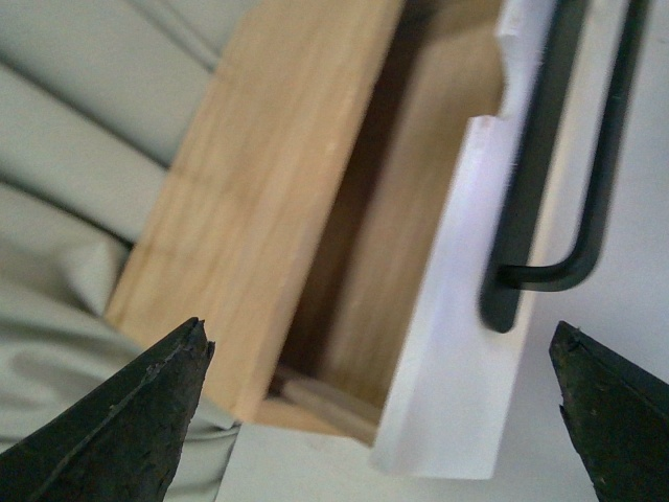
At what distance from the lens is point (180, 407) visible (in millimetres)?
87

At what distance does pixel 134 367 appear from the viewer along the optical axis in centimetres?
7.7

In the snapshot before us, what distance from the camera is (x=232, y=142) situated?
31.6 cm

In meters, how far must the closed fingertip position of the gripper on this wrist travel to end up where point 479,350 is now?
0.08

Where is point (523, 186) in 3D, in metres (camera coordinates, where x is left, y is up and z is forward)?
(-0.078, 0.029, 0.172)

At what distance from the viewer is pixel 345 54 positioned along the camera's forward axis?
0.24 m

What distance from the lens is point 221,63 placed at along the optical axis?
0.42 metres

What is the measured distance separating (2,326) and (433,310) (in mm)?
354

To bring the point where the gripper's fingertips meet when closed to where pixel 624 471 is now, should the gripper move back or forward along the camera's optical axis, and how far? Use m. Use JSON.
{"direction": "back", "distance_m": 0.025}

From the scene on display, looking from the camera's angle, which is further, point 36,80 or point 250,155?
point 36,80

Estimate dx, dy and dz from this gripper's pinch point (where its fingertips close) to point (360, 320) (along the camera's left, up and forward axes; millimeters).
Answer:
(-7, -18, 158)

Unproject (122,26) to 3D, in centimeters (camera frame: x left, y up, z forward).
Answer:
(19.3, 20.9, 37.7)

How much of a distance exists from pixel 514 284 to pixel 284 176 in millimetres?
133

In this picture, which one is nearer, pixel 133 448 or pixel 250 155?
pixel 133 448

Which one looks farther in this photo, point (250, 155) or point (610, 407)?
point (250, 155)

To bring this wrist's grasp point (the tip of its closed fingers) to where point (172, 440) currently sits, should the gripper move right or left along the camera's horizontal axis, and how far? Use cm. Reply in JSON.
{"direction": "left", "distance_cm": 4.2}

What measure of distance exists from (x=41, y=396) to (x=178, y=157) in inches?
9.30

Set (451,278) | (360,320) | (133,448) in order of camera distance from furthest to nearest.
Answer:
(360,320), (451,278), (133,448)

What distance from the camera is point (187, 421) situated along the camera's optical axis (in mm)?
92

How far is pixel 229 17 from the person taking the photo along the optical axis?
1.498 ft

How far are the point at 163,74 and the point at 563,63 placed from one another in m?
0.36

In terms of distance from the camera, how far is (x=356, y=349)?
252mm

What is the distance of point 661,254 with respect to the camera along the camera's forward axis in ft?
0.89

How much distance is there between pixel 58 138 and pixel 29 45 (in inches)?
2.91

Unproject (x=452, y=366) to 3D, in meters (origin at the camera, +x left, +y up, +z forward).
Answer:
(-0.044, -0.041, 0.156)

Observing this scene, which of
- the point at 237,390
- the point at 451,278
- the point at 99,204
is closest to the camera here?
the point at 451,278

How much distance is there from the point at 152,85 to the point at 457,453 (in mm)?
404
